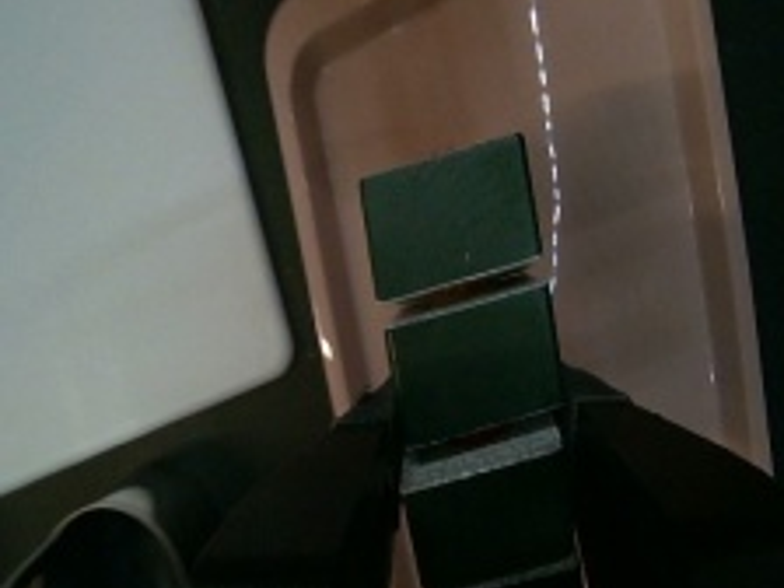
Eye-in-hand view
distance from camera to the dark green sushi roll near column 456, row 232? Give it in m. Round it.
0.10 m

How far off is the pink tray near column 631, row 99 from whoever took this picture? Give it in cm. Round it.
20 cm

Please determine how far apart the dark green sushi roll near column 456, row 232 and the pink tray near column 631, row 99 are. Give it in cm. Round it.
12 cm

